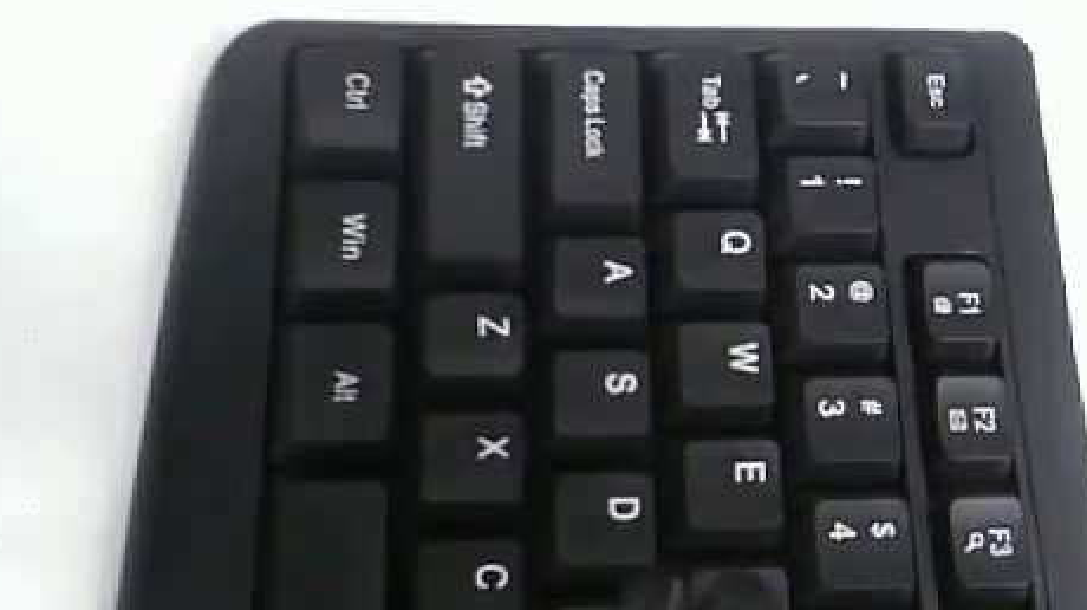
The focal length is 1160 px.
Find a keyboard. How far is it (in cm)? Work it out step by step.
Pixel: (544, 315)
Edges: (131, 523), (1083, 424)
Size in the image = √((1083 - 131)² + (523 - 424)²) = 957 px
True size ≈ 14.4 cm
Depth = focal length · true size / size in the image = 1160 · 14.4 / 957 = 17.5 cm
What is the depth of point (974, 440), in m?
0.177
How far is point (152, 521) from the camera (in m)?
0.169
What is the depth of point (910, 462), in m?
0.178
